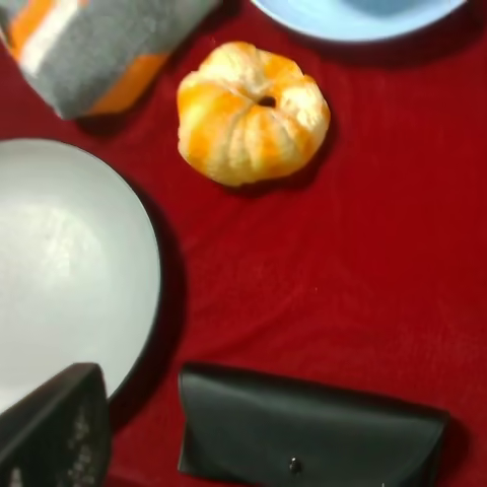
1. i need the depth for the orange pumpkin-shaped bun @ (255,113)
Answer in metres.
0.426 metres or so.
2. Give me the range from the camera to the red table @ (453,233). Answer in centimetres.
Its depth is about 43.4 centimetres.
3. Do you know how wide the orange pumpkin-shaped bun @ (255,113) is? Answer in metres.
Probably around 0.105 metres.
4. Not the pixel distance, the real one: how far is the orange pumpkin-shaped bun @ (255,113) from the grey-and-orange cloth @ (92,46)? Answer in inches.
approx 5.1 inches
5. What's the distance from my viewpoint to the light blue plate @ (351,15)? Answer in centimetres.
Maybe 46.7 centimetres.
